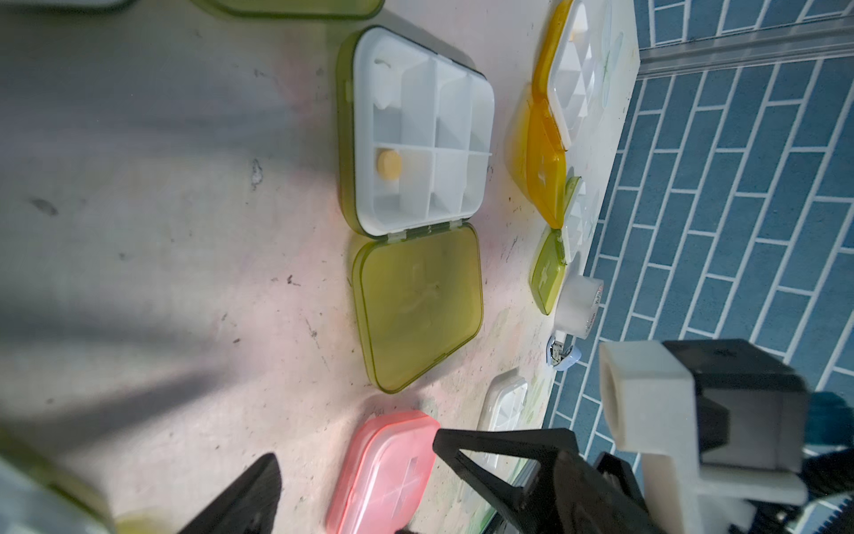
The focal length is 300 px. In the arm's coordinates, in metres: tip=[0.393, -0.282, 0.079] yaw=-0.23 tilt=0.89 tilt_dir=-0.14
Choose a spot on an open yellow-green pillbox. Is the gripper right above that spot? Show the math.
Open yellow-green pillbox: pixel (416, 138)
Where the gripper would land: (306, 371)
Error right in the image ≈ 0.060 m
Error up in the image ≈ 0.089 m
Image right, in the arm's axes = (cos(yaw), sin(yaw)) = (cos(-0.23), sin(-0.23)) = (0.974, -0.228)
Image up, in the arm's axes = (-sin(yaw), cos(yaw)) = (0.228, 0.974)
Move = error right × image right + error up × image up = 0.060 × (0.974, -0.228) + 0.089 × (0.228, 0.974) = (0.079, 0.073) m
Target = tip + move = (0.393, -0.282) + (0.079, 0.073) = (0.472, -0.209) m
Distance to move = √(0.079² + 0.073²) = 0.108 m
Lined up (within 0.02 m)? 0.108 ≥ 0.02, so no
